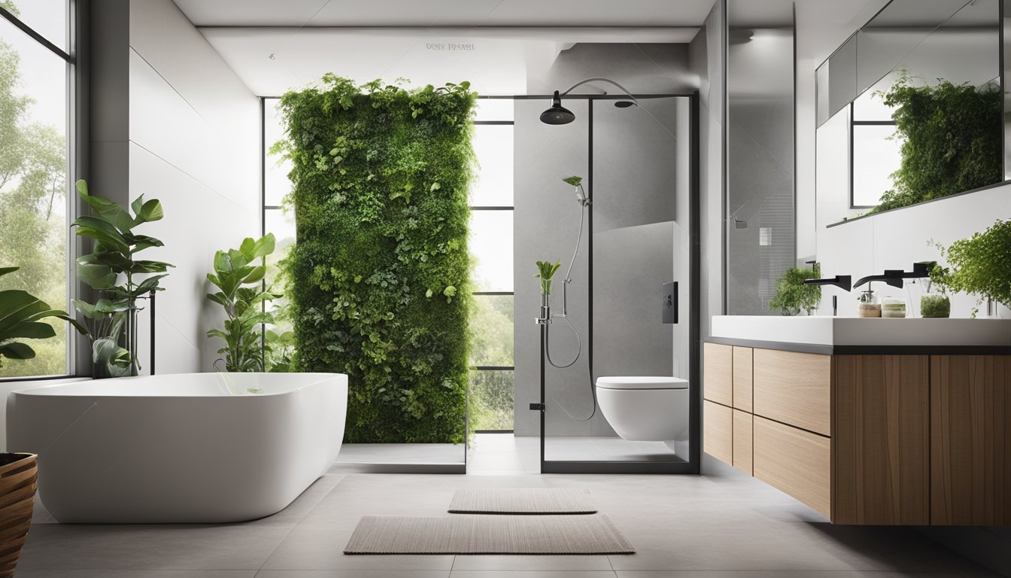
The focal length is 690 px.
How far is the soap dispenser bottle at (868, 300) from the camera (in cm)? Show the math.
Edge pixels: (869, 283), (869, 317)
True size ≈ 13.0 cm
Apparent size = 317 - 283 = 34 px
Distance from the camera = focal length * true size / apparent size = 690 * 13.0 / 34 = 263.8 cm
